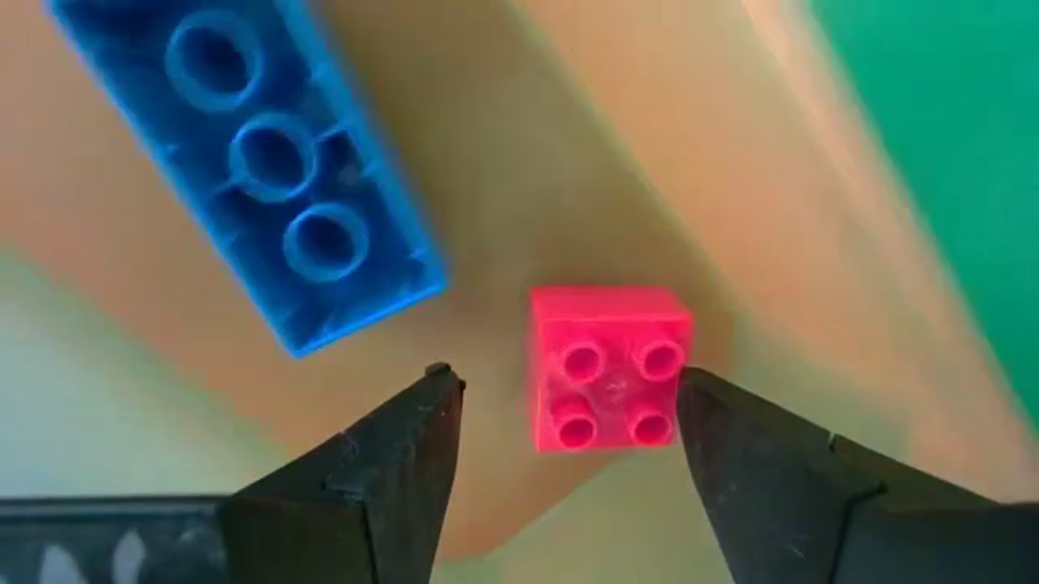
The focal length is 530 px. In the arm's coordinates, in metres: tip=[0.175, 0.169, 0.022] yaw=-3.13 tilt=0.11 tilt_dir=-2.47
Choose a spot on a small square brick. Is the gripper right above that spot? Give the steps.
Small square brick: pixel (609, 367)
Spot straight below the gripper: (573, 388)
Offset right in the image: about 0.008 m
Offset up in the image: about 0.004 m
Image right, in the arm's axes = (cos(yaw), sin(yaw)) = (cos(-3.13), sin(-3.13)) = (-1.000, -0.012)
Image up, in the arm's axes = (-sin(yaw), cos(yaw)) = (0.012, -1.000)
Move = offset right * image right + offset up * image up = 0.008 * (-1.000, -0.012) + 0.004 * (0.012, -1.000) = (-0.008, -0.004) m
New position = tip + move = (0.175, 0.169) + (-0.008, -0.004) = (0.167, 0.165) m
Distance to move = sqrt((-0.008)^2 + (-0.004)^2) = 0.009 m
Lined up (within 0.02 m)? 0.009 < 0.02, so yes
